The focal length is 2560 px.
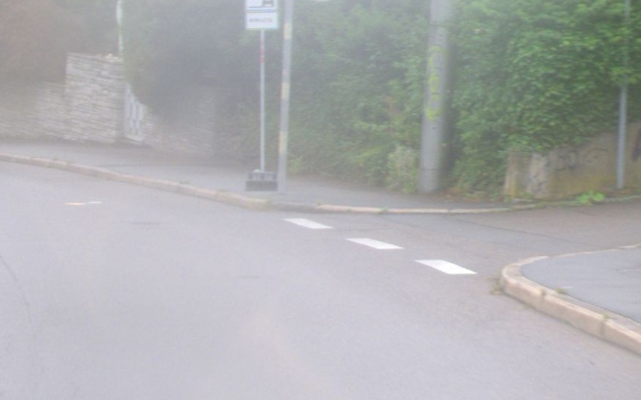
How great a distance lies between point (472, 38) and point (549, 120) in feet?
7.79

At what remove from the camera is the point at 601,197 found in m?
28.9

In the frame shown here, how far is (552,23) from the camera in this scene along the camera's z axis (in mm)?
29219

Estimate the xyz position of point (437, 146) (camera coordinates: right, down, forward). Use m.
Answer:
(1.50, -0.69, 32.90)

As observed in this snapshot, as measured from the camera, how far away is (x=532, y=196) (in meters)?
29.3

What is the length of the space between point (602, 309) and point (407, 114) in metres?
18.7

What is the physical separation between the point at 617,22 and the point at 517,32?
3.86ft

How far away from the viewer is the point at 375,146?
116 ft

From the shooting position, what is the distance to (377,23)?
3612cm

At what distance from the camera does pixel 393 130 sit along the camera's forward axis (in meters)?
35.1

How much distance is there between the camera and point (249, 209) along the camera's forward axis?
2965 centimetres

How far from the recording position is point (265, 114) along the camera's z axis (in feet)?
135

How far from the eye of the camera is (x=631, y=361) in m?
14.5

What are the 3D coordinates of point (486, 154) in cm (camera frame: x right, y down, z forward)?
(204, -55, 3143)

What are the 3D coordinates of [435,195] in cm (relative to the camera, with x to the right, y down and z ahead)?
(139, -5, 3076)
